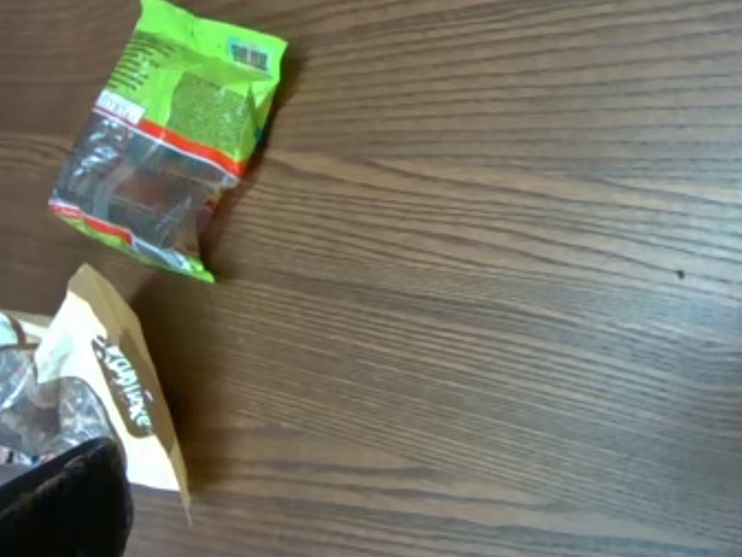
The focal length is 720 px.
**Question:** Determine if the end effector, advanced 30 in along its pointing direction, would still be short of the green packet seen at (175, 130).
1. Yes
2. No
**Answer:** 2

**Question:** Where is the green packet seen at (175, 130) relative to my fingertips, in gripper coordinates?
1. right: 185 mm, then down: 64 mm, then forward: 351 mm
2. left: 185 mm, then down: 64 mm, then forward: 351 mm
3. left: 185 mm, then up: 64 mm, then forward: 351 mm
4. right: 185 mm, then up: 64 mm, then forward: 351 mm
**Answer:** 2

